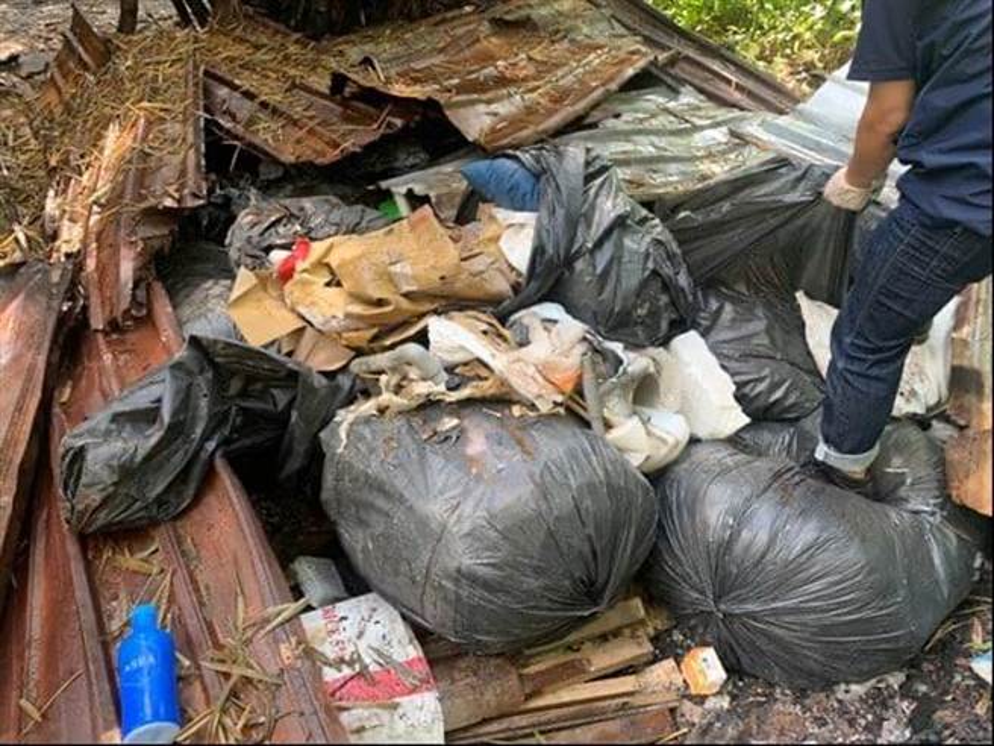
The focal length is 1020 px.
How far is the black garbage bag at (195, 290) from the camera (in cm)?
313.5
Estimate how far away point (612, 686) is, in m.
2.389
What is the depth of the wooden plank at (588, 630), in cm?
247.5
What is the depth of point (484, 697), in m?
2.316
